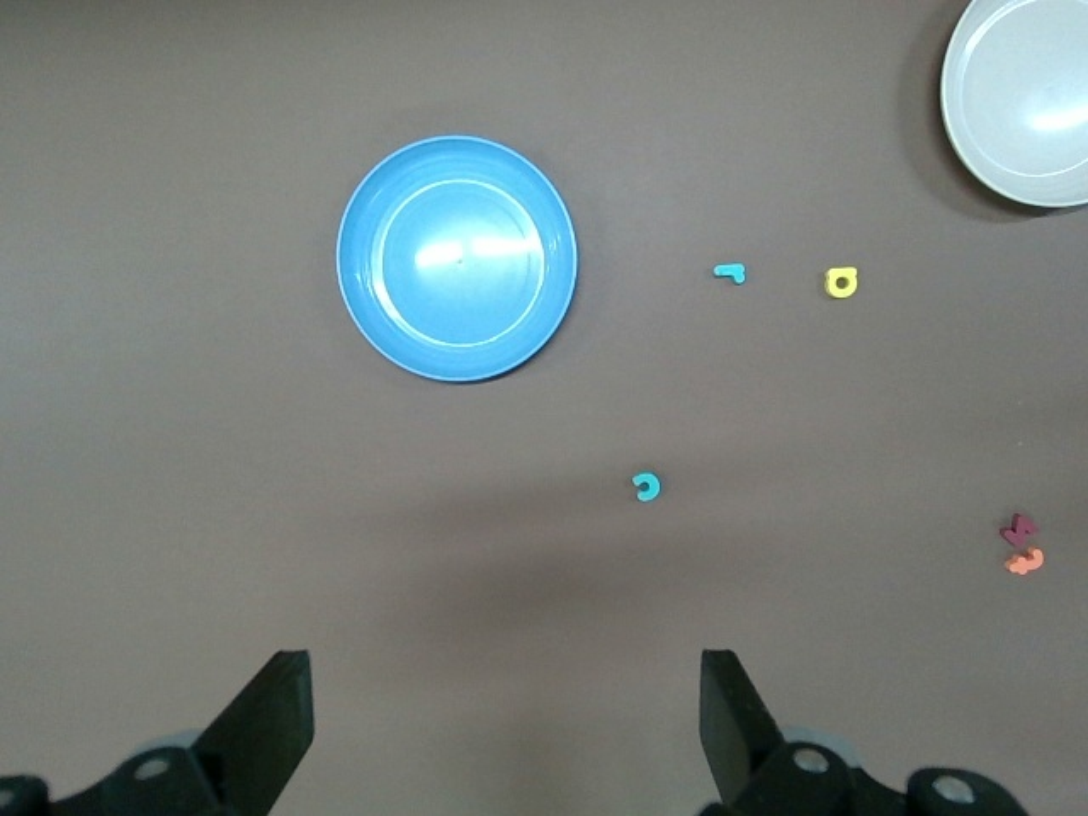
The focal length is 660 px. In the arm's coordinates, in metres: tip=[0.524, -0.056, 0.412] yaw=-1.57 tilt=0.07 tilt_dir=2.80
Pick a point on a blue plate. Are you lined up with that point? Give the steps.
Blue plate: at (454, 247)
Spot straight below the gripper: (549, 411)
Offset right in the image ≈ -0.077 m
Offset up in the image ≈ 0.141 m
Image right, in the arm's axes = (cos(yaw), sin(yaw)) = (cos(-1.57), sin(-1.57)) = (0.001, -1.000)
Image up, in the arm's axes = (-sin(yaw), cos(yaw)) = (1.000, 0.001)
Move = offset right × image right + offset up × image up = -0.077 × (0.001, -1.000) + 0.141 × (1.000, 0.001) = (0.141, 0.077) m
Goal = tip + move = (0.524, -0.056) + (0.141, 0.077) = (0.665, 0.021) m
Distance to move = √(0.141² + 0.077²) = 0.161 m
Lined up (within 0.02 m)? 0.161 ≥ 0.02, so no
